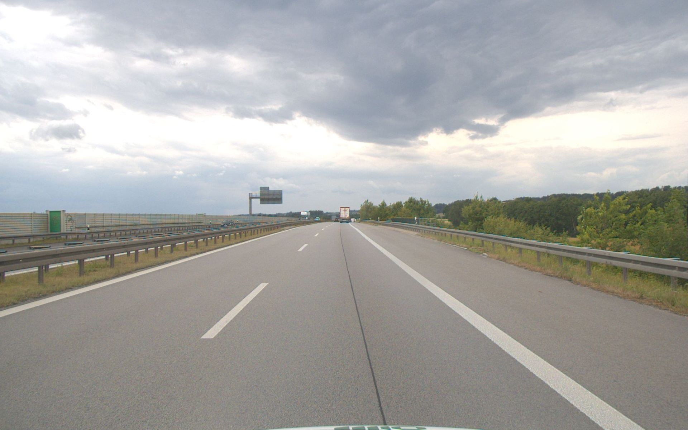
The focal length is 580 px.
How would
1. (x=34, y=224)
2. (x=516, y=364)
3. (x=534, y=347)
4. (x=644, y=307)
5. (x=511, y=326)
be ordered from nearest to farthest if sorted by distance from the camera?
(x=516, y=364) < (x=534, y=347) < (x=511, y=326) < (x=644, y=307) < (x=34, y=224)

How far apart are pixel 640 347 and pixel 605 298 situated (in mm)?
4284

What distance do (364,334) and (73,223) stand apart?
1909 inches

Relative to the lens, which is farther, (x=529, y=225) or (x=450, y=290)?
(x=529, y=225)

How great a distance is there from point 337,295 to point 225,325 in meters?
3.34

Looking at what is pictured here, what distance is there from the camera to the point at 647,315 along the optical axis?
9010 mm

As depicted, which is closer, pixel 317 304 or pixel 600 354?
pixel 600 354

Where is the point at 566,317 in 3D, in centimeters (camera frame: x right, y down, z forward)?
(333, 155, 888)

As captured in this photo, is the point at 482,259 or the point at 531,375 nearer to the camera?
the point at 531,375

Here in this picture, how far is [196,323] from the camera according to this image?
8.31 metres

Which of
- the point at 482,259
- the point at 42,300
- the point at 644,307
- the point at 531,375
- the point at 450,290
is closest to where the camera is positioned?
the point at 531,375

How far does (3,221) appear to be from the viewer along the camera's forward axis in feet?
132

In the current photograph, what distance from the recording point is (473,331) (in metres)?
7.83

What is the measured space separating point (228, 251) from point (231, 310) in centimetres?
1575

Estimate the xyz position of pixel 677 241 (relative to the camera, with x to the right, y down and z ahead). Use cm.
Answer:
(861, 75, 1518)

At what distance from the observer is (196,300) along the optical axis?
34.4 feet

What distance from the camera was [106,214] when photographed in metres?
56.6

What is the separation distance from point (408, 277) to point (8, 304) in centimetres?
856

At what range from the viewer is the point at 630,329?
788 centimetres

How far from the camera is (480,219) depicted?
44.1m

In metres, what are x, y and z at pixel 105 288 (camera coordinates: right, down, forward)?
(-5.17, 1.55, 12.27)

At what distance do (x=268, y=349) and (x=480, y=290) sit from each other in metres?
6.56

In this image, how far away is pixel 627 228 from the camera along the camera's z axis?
25170 mm
